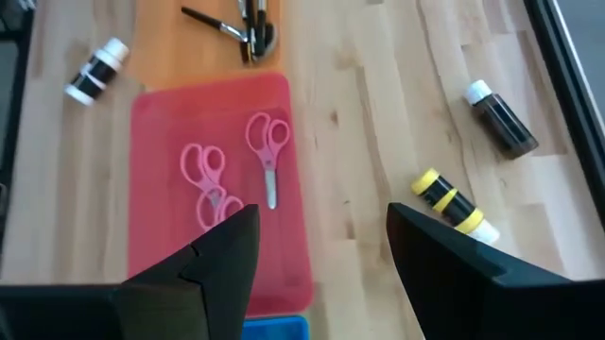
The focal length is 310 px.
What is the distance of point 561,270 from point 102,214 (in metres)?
0.55

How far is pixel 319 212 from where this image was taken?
37.1 cm

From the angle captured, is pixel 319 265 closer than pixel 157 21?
Yes

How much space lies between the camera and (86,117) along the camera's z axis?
43.2 centimetres

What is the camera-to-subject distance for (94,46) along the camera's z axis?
0.46m

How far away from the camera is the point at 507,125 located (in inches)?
13.60

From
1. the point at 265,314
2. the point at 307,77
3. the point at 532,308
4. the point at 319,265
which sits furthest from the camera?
the point at 307,77

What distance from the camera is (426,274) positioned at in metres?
0.08

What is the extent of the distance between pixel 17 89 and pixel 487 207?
66.7 cm

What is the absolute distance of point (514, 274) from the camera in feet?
0.20

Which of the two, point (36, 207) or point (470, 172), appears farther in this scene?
point (36, 207)

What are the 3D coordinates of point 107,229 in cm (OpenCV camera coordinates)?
(-24.7, 7.7, 38.9)

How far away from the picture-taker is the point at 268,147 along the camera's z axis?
1.270 ft

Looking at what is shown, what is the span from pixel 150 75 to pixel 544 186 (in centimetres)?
52.8

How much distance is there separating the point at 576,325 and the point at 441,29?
45.6cm

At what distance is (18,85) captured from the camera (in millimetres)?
456

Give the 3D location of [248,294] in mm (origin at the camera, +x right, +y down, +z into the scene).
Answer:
(-15, 36, 88)

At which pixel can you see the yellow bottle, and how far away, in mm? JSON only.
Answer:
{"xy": [452, 205], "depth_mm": 328}
